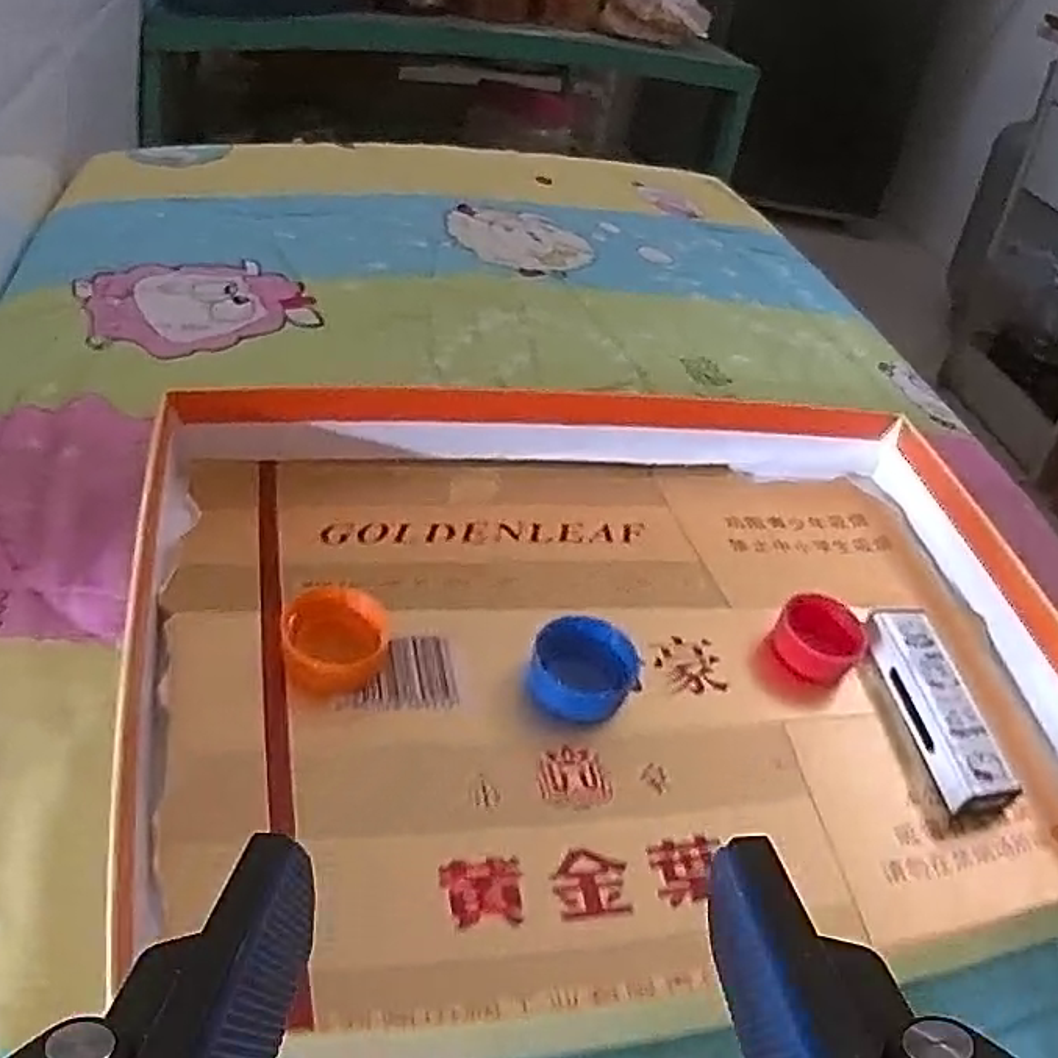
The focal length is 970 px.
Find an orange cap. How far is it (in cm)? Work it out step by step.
Location: (335, 639)
Edge pixels: (282, 641), (389, 641)
Size in pixels = 389 - 282 = 107 px
Physical size: about 3.1 cm
Depth = focal length * physical size / size in pixels = 970 * 3.1 / 107 = 28.1 cm
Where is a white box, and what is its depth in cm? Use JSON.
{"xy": [944, 705], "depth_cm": 28.9}
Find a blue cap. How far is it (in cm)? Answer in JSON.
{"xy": [580, 666], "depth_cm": 28.3}
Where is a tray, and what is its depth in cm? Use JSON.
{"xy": [1038, 616], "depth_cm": 31.3}
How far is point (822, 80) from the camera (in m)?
2.037
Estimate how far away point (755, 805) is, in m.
0.264
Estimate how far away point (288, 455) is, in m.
0.340
